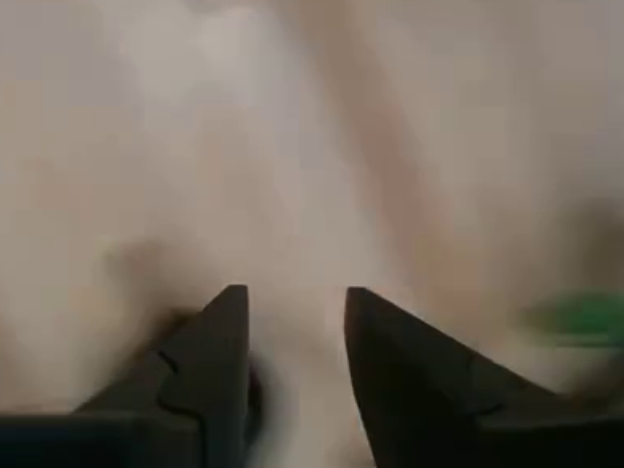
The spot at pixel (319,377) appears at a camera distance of 28.5cm.
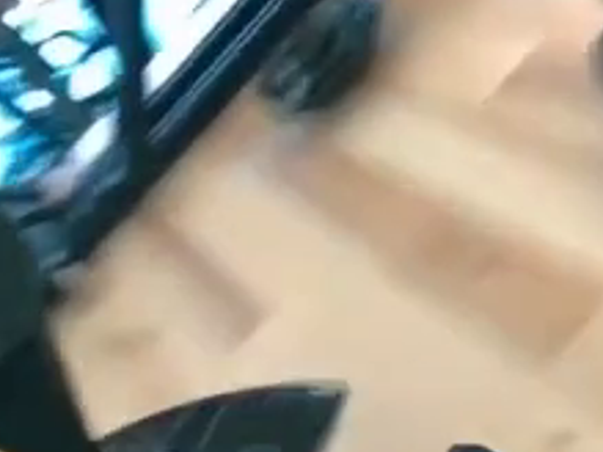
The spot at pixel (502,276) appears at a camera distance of 34.9cm.
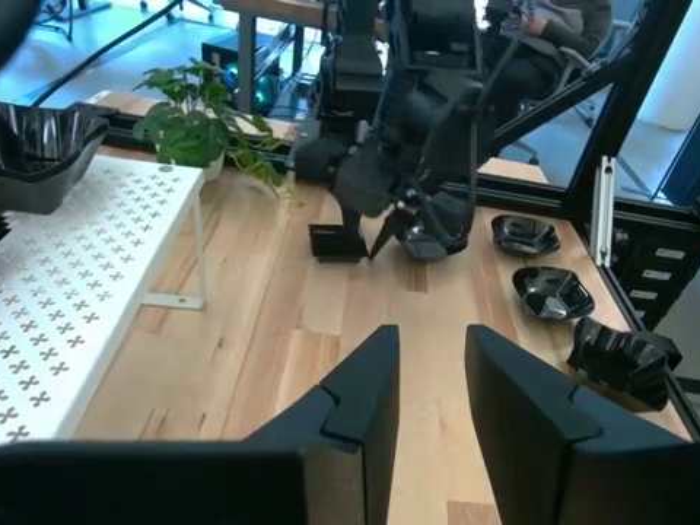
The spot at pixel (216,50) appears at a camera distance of 243.6cm.
